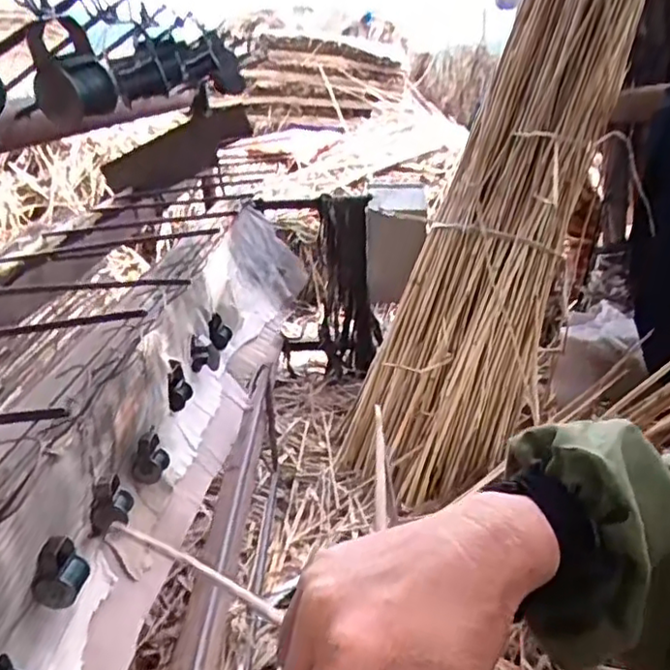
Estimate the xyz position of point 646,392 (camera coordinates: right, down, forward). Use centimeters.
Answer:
(55.2, 10.2, 110.6)

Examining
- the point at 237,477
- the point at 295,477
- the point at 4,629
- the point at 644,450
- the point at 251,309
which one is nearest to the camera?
the point at 644,450

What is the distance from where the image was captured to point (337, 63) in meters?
2.587

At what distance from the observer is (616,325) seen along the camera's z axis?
2203 mm

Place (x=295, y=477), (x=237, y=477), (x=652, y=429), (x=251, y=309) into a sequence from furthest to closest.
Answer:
1. (x=295, y=477)
2. (x=251, y=309)
3. (x=237, y=477)
4. (x=652, y=429)

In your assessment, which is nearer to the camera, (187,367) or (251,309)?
(187,367)

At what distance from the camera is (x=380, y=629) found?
22.6 cm

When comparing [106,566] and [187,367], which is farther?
[187,367]

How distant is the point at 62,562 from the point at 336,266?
1.492 m

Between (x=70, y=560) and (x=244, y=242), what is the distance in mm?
1141

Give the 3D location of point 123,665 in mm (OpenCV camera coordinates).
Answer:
(-279, 438, 862)

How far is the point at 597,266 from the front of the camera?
253.1cm

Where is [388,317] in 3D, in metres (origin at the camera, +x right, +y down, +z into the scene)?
(0.203, -0.067, 2.415)

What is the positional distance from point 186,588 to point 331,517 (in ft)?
1.303

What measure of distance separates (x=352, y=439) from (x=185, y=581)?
62.4cm

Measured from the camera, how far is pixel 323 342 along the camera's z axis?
2.355 metres

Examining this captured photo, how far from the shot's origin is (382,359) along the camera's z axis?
5.814ft

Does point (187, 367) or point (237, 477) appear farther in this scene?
point (237, 477)

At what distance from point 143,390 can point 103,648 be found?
37.4 centimetres

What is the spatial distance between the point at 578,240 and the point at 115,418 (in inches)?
89.87

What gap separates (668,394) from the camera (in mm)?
1046

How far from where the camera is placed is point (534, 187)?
2.131 metres

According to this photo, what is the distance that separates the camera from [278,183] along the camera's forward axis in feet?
9.227
